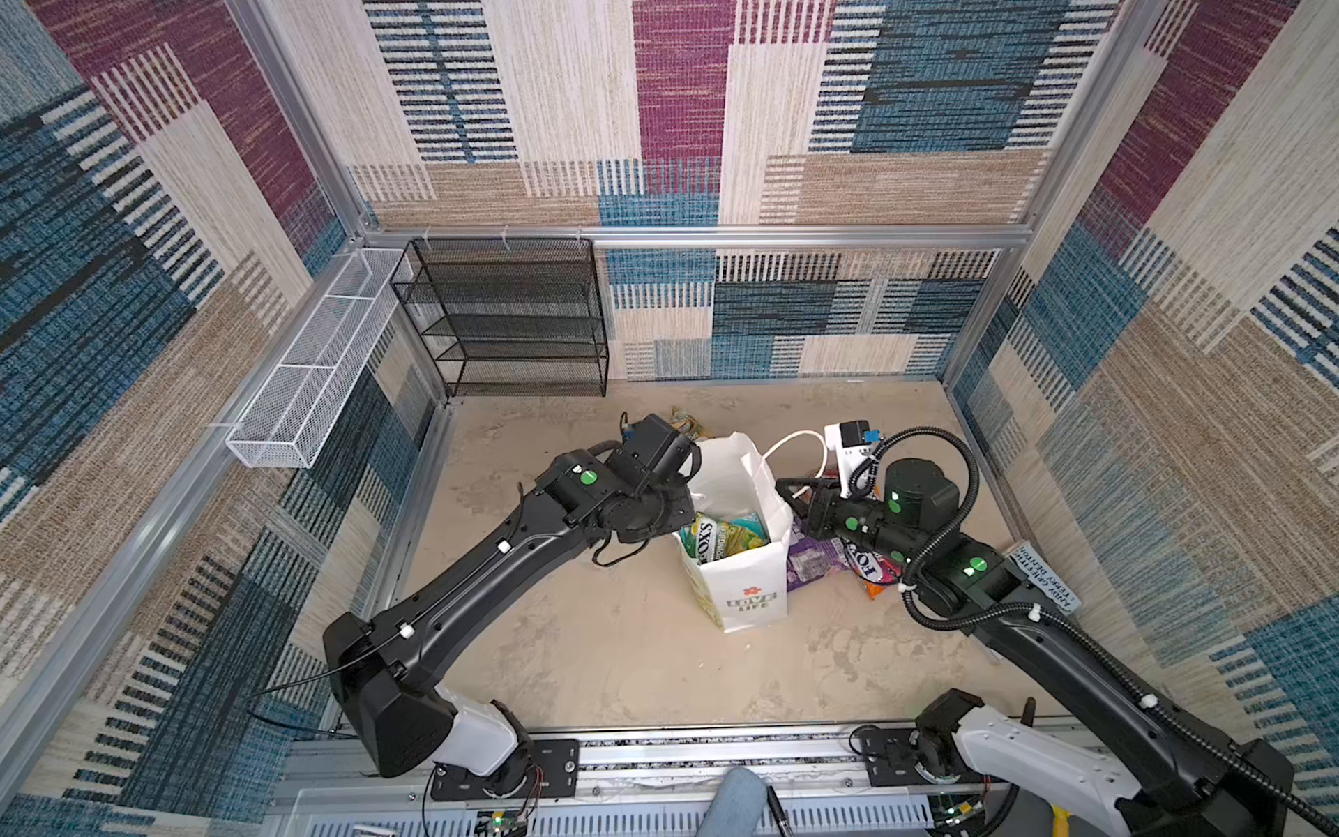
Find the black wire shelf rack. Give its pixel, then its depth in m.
(512, 316), 1.135 m
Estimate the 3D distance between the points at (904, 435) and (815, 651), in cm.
42.0
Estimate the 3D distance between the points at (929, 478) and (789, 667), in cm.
44.1
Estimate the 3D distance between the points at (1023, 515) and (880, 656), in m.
0.44
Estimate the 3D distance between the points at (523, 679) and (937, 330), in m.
1.09
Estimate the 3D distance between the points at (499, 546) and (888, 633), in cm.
69.4
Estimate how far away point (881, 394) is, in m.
1.23
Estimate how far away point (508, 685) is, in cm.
82.0
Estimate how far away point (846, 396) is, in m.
1.23
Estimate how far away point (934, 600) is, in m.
0.54
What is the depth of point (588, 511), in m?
0.47
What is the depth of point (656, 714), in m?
0.79
